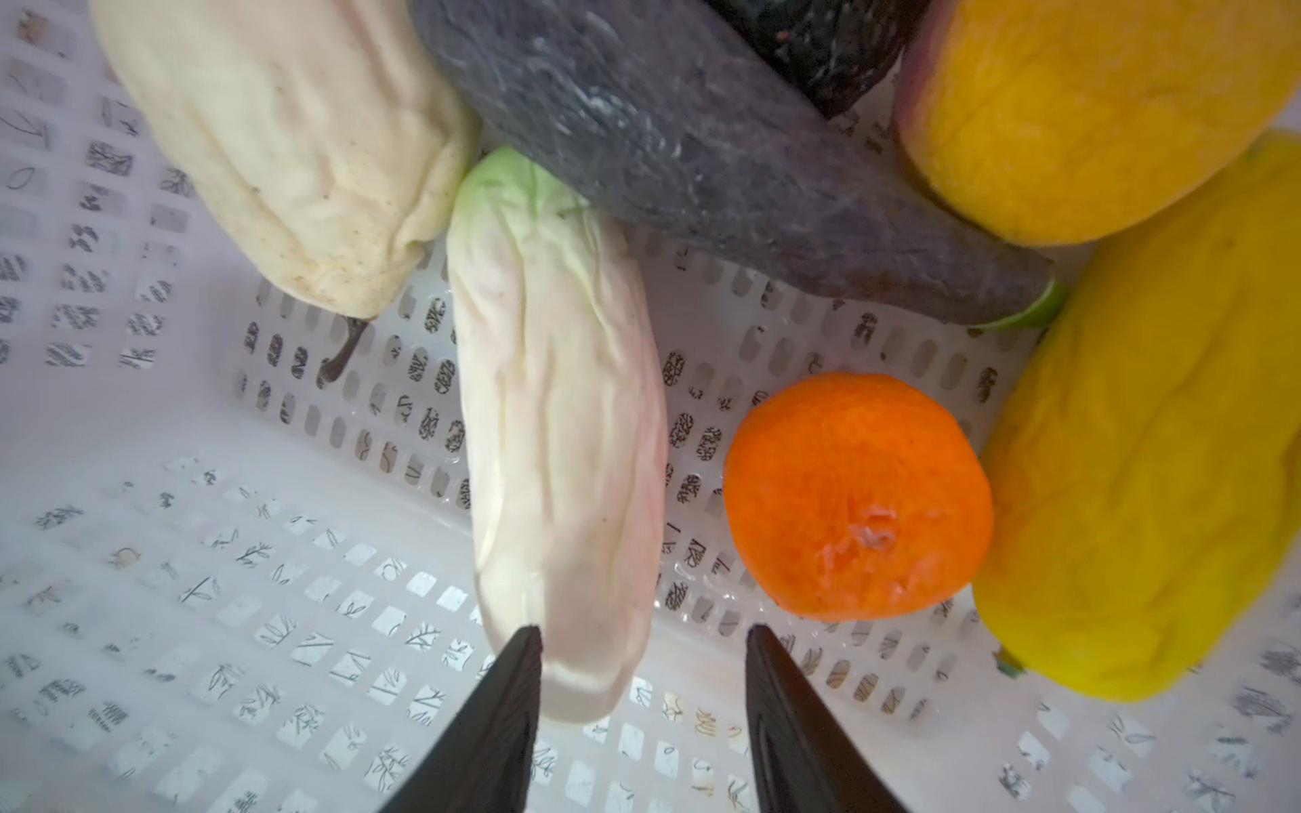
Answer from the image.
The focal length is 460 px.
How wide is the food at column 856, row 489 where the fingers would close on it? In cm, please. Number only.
5.6
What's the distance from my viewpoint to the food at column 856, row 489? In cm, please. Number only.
9.5
